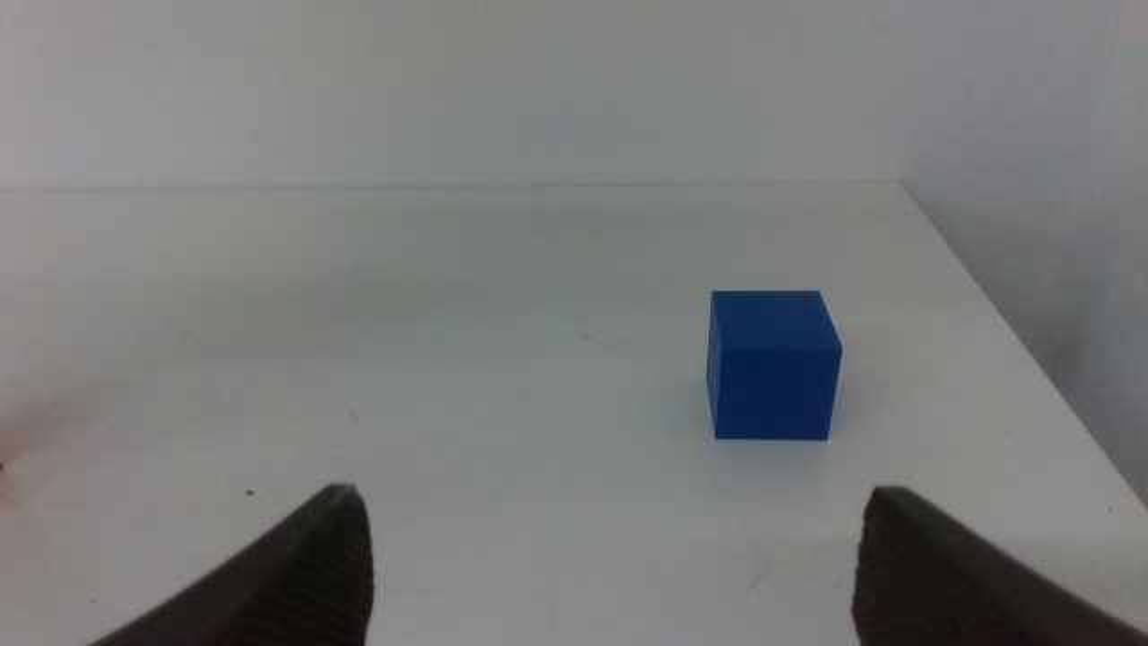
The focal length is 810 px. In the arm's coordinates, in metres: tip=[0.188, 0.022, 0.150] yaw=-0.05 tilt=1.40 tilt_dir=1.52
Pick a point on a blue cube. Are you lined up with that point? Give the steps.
Blue cube: pixel (775, 343)
Where the gripper would land if it went straight down: below the picture
Error right in the picture ≈ 0.080 m
Error up in the picture ≈ 0.213 m
Picture right, in the arm's axes = (cos(yaw), sin(yaw)) = (cos(-0.05), sin(-0.05)) = (0.999, -0.050)
Picture up, in the arm's axes = (-sin(yaw), cos(yaw)) = (0.050, 0.999)
Move = error right * picture right + error up * picture up = 0.080 * (0.999, -0.050) + 0.213 * (0.050, 0.999) = (0.091, 0.209) m
Goal = tip + move = (0.188, 0.022) + (0.091, 0.209) = (0.279, 0.231) m
Distance to move = sqrt(0.091^2 + 0.209^2) = 0.228 m
Lined up (within 0.02 m)? 0.228 >= 0.02, so no
